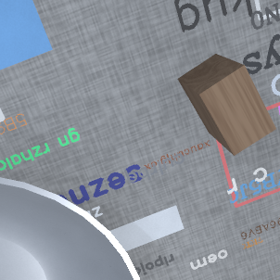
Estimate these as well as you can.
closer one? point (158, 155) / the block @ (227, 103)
The block @ (227, 103)

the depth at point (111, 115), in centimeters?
22.4 centimeters

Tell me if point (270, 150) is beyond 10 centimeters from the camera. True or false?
True

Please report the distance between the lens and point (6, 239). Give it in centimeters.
23.2 centimeters

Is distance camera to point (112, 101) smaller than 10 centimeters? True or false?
False

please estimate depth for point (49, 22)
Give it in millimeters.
202 millimeters

